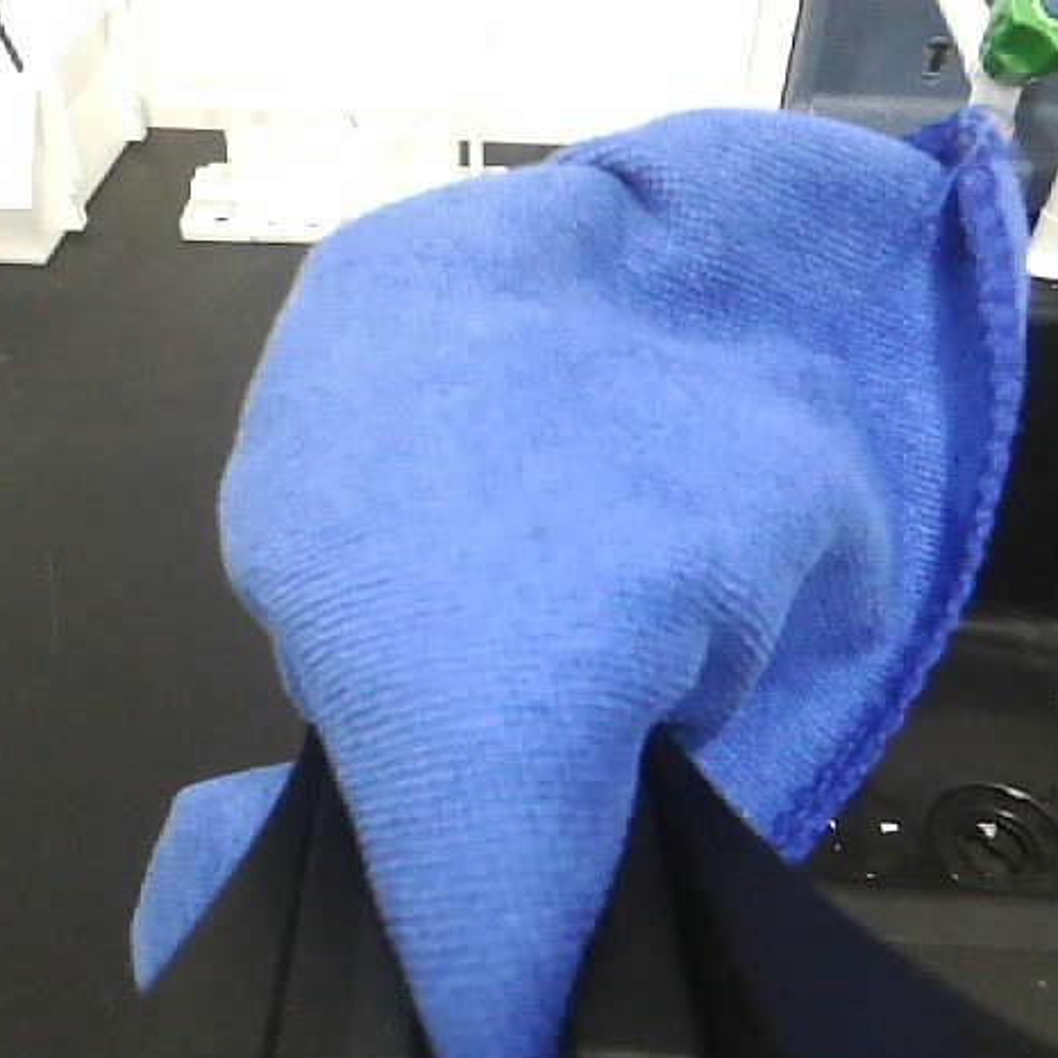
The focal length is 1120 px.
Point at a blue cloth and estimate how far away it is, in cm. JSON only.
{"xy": [623, 477], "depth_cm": 11.1}
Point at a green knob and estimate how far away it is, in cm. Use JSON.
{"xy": [1045, 35], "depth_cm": 44.3}
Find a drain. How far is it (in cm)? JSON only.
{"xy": [1000, 836], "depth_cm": 73.2}
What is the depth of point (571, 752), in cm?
9.3
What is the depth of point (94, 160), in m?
0.778
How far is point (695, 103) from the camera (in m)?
0.817
